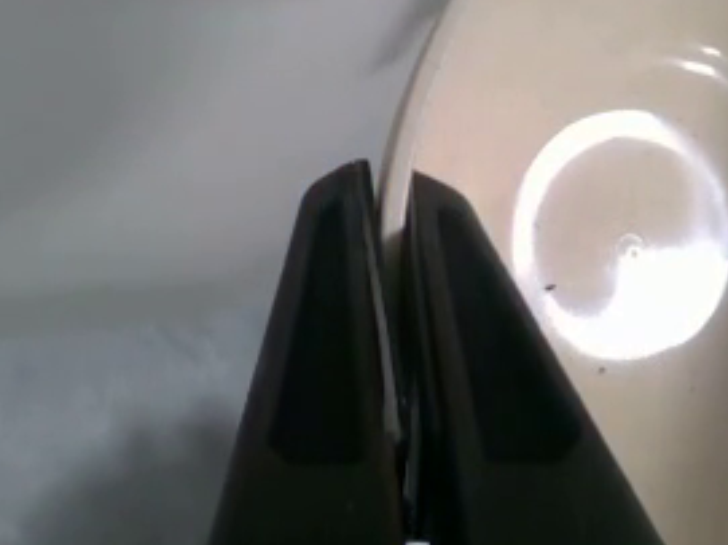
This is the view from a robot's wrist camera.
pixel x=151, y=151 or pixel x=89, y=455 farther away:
Pixel x=89, y=455.
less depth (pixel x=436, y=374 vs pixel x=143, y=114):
Pixel x=436, y=374.
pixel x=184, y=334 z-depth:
80.8 centimeters.
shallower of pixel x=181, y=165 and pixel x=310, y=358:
Pixel x=310, y=358.
